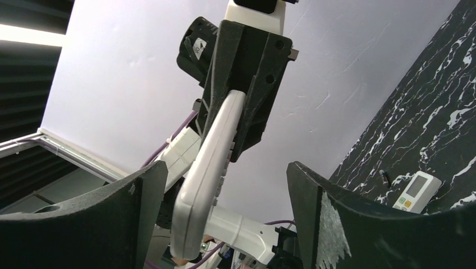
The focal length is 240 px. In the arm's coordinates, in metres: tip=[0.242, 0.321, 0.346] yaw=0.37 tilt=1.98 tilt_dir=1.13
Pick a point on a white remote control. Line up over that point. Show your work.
White remote control: pixel (422, 188)
Spot straight below the gripper: below the image
Error right in the image ≈ 0.104 m
Error up in the image ≈ 0.243 m
Image right, in the arm's axes = (cos(yaw), sin(yaw)) = (cos(0.37), sin(0.37)) = (0.932, 0.362)
Image up, in the arm's axes = (-sin(yaw), cos(yaw)) = (-0.362, 0.932)
Move = error right × image right + error up × image up = 0.104 × (0.932, 0.362) + 0.243 × (-0.362, 0.932) = (0.009, 0.264) m
Target = tip + move = (0.242, 0.321) + (0.009, 0.264) = (0.251, 0.585) m
Length of the move = √(0.009² + 0.264²) = 0.264 m
Lined up before moving (within 0.02 m)? 0.264 ≥ 0.02, so no
